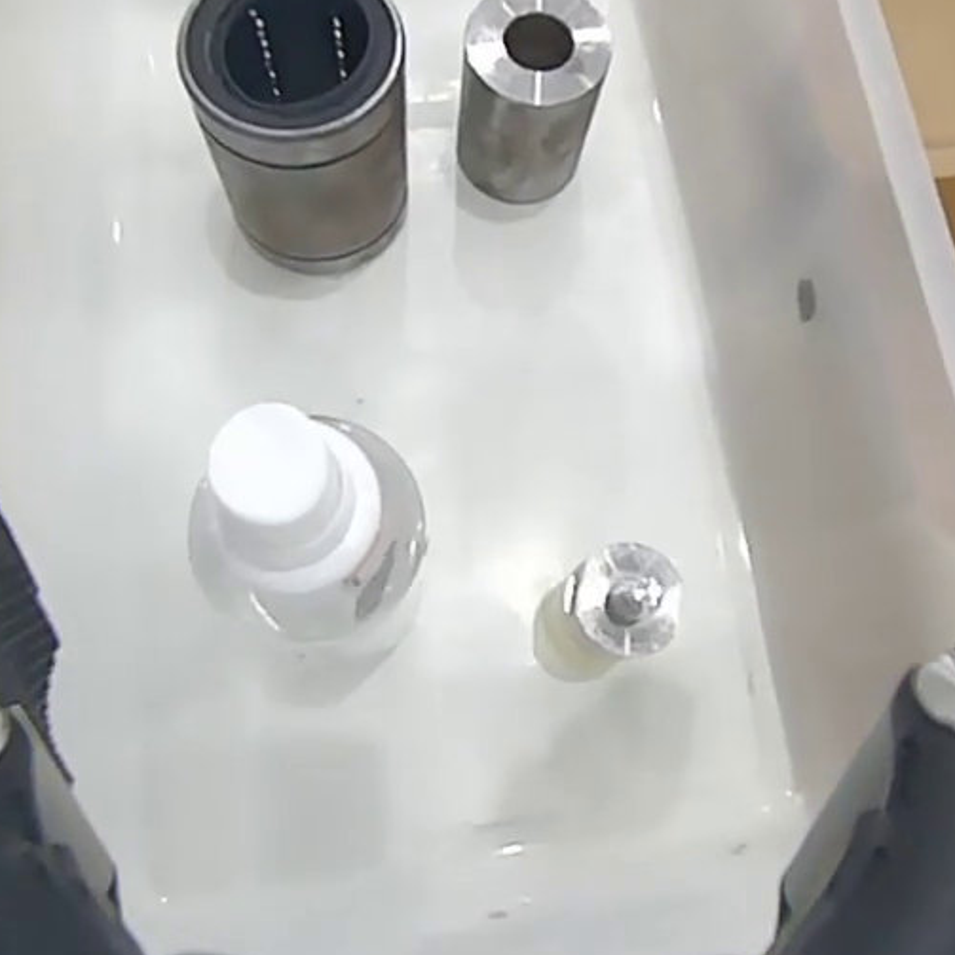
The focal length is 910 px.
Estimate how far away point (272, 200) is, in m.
0.225
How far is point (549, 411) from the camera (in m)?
0.260
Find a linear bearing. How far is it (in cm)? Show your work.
Pixel: (297, 109)
Opposite edges: (198, 123), (404, 104)
Apparent span = sqrt((404 - 198)^2 + (123 - 104)^2) = 207 px
Actual span: about 4.6 cm
Depth = focal length * actual span / apparent span = 910 * 4.6 / 207 = 20.2 cm
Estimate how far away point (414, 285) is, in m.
0.268
